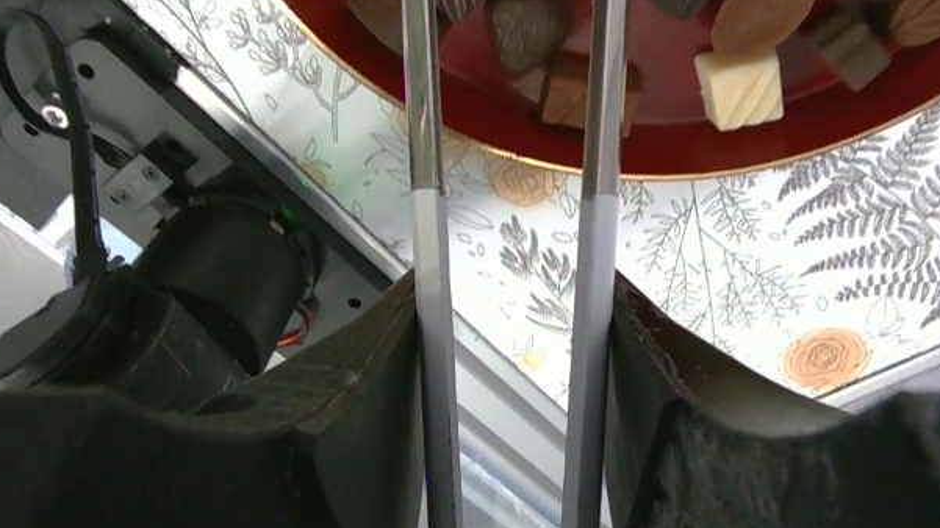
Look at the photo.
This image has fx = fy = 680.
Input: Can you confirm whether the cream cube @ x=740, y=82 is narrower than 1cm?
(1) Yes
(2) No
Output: 2
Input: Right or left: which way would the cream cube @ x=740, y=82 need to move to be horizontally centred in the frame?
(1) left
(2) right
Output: 1
